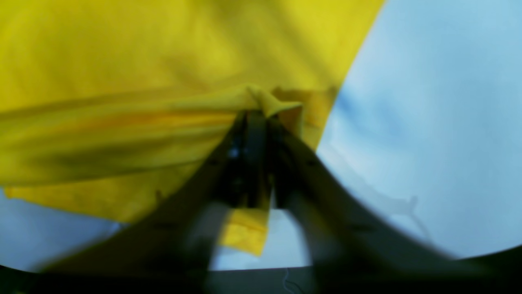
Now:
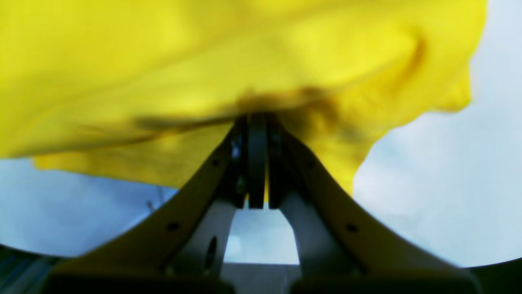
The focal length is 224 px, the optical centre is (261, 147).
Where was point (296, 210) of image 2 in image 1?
on the gripper
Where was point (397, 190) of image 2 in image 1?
hidden
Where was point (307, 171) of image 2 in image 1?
on the gripper
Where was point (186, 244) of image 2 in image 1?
on the gripper
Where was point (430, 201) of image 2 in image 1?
hidden
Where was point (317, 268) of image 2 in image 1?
on the gripper
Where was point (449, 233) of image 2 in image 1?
hidden
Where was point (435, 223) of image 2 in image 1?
hidden
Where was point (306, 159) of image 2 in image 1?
on the gripper
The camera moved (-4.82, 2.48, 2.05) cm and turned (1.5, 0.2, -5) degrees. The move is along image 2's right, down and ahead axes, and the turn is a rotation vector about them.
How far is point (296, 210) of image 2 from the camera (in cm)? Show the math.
Match in image 1: it moves with the camera, so can't triangulate
Depth by eye: about 8.1 cm
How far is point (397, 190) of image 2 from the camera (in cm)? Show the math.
Match in image 1: hidden, so can't triangulate
Depth by eye: about 15.7 cm
